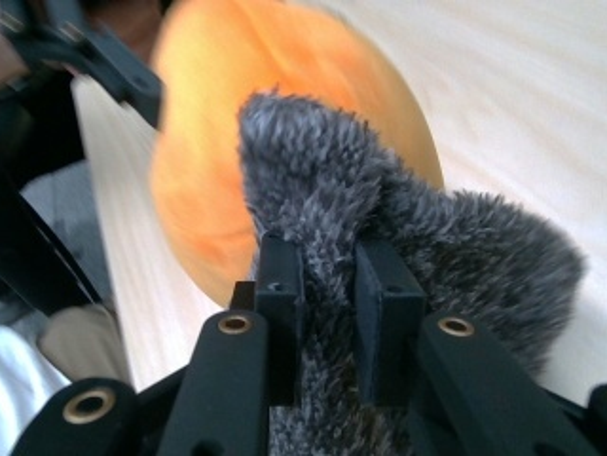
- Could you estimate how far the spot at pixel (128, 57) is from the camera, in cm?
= 13.8
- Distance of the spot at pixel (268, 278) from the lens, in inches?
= 3.0
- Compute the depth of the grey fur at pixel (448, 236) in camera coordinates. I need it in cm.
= 9.7
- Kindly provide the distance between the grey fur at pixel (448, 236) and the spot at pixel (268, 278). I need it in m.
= 0.046
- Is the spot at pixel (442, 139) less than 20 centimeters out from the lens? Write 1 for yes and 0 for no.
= 0
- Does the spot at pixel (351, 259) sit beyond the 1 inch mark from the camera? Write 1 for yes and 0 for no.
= 1
